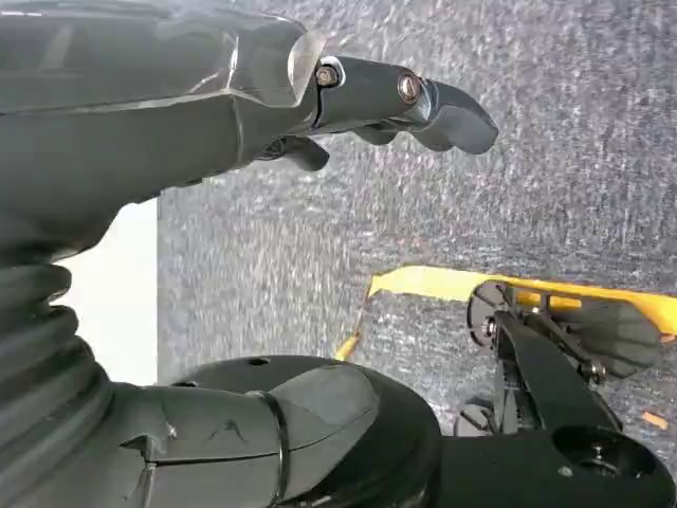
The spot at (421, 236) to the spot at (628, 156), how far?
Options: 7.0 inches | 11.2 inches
11.2 inches
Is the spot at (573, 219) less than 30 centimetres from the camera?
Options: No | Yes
No
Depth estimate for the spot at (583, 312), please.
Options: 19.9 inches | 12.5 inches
19.9 inches
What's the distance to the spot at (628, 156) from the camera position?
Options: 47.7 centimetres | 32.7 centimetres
47.7 centimetres
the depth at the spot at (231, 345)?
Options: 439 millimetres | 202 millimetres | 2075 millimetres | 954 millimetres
954 millimetres
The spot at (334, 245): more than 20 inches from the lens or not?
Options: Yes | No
Yes
